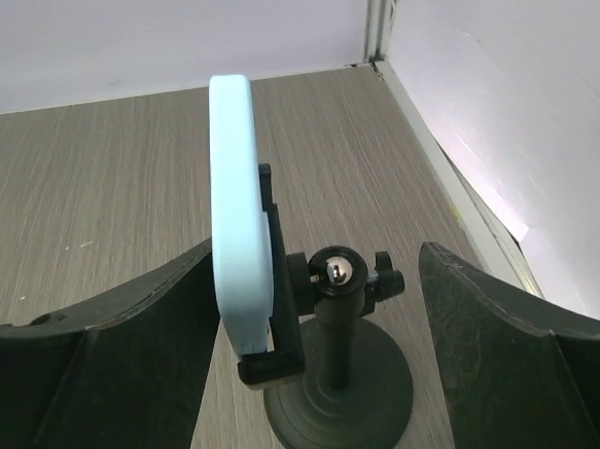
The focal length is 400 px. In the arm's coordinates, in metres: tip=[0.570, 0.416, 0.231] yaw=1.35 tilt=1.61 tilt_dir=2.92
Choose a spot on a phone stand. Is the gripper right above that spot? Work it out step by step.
Phone stand: pixel (340, 403)
Going straight down, the gripper lands at: (319, 296)
Error right in the image ~ 0.020 m
Error up in the image ~ 0.000 m
Image right, in the arm's axes = (cos(yaw), sin(yaw)) = (cos(1.35), sin(1.35)) = (0.219, 0.976)
Image up, in the arm's axes = (-sin(yaw), cos(yaw)) = (-0.976, 0.219)
Move = error right * image right + error up * image up = 0.020 * (0.219, 0.976) + 0.000 * (-0.976, 0.219) = (0.004, 0.020) m
Target = tip + move = (0.570, 0.416) + (0.004, 0.020) = (0.574, 0.436) m
Length of the move = sqrt(0.004**2 + 0.020**2) = 0.02040 m
Lined up (within 0.02 m)? 0.02040 >= 0.02, so no
